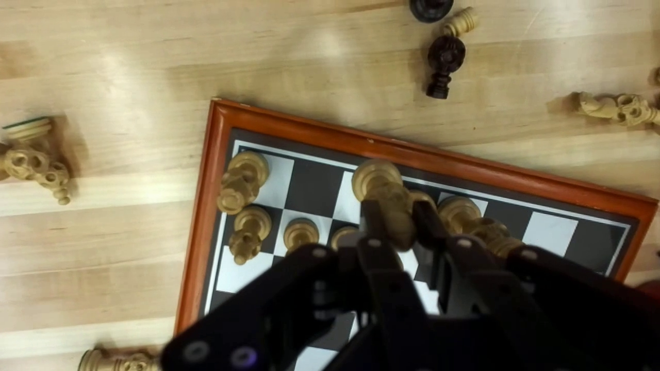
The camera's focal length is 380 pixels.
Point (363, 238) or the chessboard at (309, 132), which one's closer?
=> Point (363, 238).
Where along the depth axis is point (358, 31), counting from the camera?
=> 28.6 cm.
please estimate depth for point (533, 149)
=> 31.6 cm.
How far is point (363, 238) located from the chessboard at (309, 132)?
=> 17.2 cm.
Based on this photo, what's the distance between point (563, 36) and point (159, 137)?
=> 32.6 cm.
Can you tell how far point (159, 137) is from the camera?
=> 29.8 cm.
